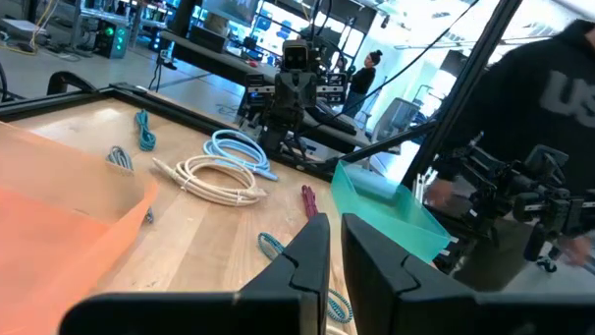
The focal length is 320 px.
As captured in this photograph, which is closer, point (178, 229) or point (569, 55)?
point (178, 229)

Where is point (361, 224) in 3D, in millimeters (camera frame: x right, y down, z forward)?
(19, 17, 94)

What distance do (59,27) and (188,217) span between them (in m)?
3.882

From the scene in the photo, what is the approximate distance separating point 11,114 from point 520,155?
0.964m

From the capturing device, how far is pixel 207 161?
0.580 m

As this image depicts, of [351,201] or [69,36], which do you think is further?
[69,36]

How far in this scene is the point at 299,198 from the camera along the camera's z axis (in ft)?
2.008

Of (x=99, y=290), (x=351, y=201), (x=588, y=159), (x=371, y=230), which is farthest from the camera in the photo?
(x=588, y=159)

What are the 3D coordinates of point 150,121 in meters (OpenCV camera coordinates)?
(-0.305, -0.096, 0.665)

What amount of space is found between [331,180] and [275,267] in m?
0.716

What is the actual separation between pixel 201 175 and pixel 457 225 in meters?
0.688

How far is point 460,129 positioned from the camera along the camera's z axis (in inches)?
30.86

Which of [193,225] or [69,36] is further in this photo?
[69,36]

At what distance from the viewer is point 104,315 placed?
0.036 m

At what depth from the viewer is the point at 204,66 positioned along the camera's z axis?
106.6cm

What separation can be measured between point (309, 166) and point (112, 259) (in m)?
0.524

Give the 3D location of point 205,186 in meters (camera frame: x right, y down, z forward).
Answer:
(-0.136, 0.028, 0.475)

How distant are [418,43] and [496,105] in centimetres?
385.9

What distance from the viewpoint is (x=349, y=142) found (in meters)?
1.114

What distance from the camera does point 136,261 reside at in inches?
12.21

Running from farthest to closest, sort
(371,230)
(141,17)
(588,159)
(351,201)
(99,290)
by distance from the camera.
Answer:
1. (141,17)
2. (588,159)
3. (351,201)
4. (99,290)
5. (371,230)

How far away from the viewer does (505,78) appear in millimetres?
725

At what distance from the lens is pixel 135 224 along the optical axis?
1.033 feet
